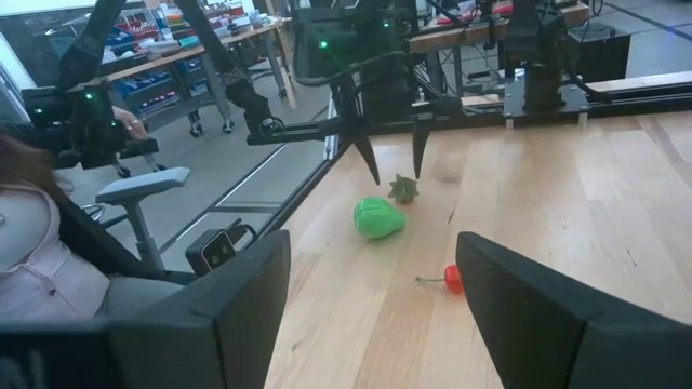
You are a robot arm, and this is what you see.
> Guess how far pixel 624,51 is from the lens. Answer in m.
The depth is 2.035 m.
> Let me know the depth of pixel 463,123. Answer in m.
Approximately 0.661 m.
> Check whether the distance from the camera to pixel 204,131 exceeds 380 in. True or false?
False.
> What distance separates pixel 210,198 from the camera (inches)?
Roughly 110.2 in.
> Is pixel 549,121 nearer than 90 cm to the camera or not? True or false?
True.
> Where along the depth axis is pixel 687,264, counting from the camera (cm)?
The camera is 29.2 cm from pixel 687,264.
